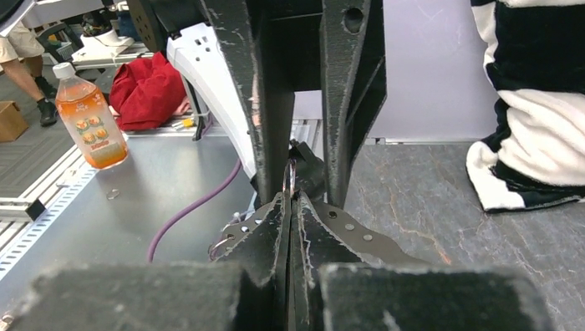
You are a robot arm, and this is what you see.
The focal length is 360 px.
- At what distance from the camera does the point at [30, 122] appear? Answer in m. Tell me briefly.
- From the lens, the point at [30, 122] is about 2.734 metres away.
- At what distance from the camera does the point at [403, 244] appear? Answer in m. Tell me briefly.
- From the lens, the point at [403, 244] is about 0.488 metres away.
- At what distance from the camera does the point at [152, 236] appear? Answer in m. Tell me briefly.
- From the lens, the point at [152, 236] is about 0.559 metres away.
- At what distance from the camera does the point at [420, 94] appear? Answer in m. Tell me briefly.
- From the lens, the point at [420, 94] is about 0.665 metres away.
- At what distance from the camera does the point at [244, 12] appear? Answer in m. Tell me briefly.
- From the lens, the point at [244, 12] is about 0.142 metres away.
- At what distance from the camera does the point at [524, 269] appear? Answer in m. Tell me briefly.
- From the lens, the point at [524, 269] is about 0.436 metres away.
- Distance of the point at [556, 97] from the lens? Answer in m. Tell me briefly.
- Along the camera's viewing axis, the point at [556, 97] is 0.463 metres out.
